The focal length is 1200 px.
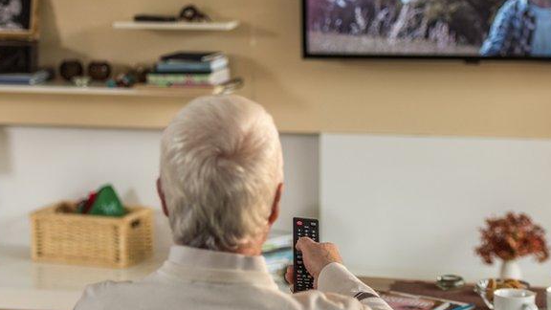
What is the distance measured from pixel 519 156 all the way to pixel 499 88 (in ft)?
0.92

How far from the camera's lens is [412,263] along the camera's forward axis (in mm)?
4906

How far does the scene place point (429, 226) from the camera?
485 cm

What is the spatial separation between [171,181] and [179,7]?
307 centimetres

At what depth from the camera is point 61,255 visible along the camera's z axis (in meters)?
5.06

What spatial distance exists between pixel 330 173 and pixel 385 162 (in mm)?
227

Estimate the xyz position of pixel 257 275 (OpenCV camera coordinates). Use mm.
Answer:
(-28, 192, 1927)

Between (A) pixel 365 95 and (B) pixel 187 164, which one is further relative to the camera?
(A) pixel 365 95

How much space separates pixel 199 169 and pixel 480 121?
2986mm

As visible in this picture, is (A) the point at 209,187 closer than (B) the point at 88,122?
Yes

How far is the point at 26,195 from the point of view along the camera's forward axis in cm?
529

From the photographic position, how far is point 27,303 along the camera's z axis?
480 cm

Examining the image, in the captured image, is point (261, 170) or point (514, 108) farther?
point (514, 108)

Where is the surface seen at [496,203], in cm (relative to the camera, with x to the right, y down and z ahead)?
(88, 19, 478)

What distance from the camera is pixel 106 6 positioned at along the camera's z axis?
5.01 m

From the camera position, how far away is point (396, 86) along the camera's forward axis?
4.80 meters

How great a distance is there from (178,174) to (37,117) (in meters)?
3.36

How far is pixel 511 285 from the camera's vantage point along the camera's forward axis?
3.11 metres

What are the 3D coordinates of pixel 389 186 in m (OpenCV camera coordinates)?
(0.46, 0.13, 4.86)

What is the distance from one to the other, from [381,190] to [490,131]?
498 millimetres

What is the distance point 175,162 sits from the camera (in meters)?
1.93
